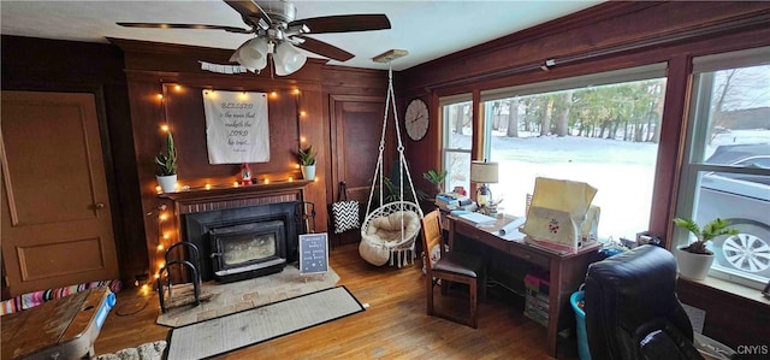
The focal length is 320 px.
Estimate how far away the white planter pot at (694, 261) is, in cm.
196.0
